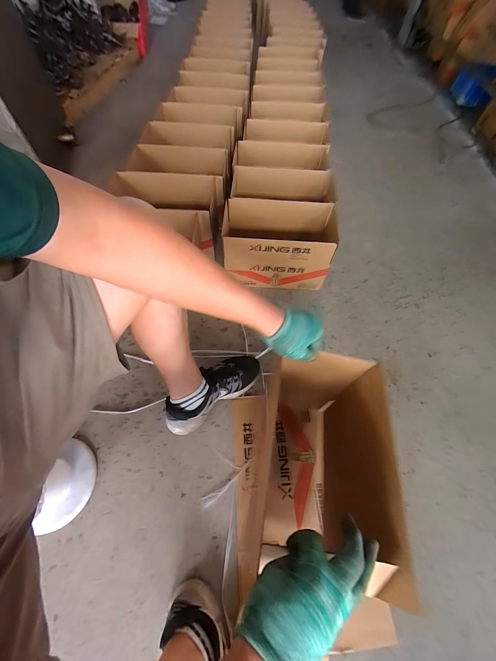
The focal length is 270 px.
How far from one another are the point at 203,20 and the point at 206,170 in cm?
119.5

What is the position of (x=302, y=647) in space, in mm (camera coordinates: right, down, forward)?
(49, 285, 238)

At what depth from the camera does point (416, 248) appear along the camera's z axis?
1.075 m

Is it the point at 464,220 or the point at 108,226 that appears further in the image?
the point at 464,220

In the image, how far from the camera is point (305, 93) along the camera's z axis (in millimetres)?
1381

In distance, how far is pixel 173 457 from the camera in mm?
670

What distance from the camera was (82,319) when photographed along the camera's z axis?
1.212ft

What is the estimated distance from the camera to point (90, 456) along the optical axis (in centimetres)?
65.6

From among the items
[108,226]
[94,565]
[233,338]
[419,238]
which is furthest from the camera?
[419,238]

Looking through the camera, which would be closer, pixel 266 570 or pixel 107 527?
pixel 266 570

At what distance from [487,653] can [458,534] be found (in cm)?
18.2

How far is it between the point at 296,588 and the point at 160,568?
45.7 cm

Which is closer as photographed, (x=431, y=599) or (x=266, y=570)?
(x=266, y=570)

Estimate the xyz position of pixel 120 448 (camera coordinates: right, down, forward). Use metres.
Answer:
(-0.322, 0.299, 0.670)

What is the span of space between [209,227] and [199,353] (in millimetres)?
400

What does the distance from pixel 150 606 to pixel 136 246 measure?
693 millimetres

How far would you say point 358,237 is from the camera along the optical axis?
1080 millimetres

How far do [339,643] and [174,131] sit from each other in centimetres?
162.2

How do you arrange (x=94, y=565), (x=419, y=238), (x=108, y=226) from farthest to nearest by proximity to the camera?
(x=419, y=238) → (x=94, y=565) → (x=108, y=226)

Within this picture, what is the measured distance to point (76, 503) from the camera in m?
0.604

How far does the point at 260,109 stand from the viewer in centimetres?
121.6

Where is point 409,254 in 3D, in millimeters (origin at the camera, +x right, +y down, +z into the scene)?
(639, -301, 1052)

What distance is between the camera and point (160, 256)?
30.4 centimetres
